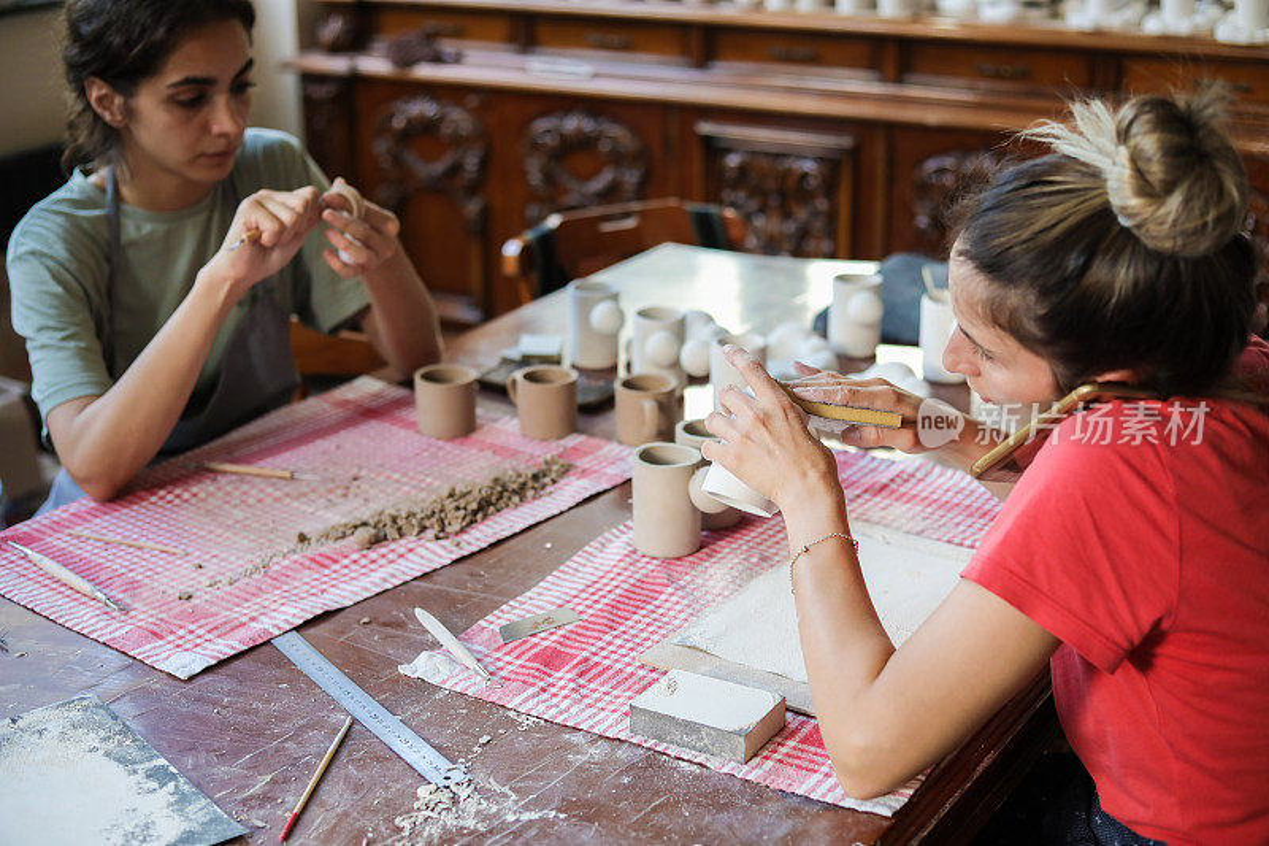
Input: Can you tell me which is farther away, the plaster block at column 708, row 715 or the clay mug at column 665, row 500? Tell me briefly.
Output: The clay mug lies farther out.
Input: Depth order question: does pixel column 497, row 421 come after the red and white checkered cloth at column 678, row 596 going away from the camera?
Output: Yes
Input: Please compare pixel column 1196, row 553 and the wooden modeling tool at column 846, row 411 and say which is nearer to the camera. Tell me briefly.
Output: Looks like pixel column 1196, row 553.
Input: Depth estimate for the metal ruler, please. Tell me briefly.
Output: 1.46 m from the camera.
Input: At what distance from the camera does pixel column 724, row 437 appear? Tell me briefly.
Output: Estimated at 1.53 m.
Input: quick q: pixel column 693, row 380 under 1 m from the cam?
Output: No
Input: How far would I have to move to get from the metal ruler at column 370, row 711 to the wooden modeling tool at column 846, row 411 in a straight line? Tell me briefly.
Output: About 0.45 m, straight-line.
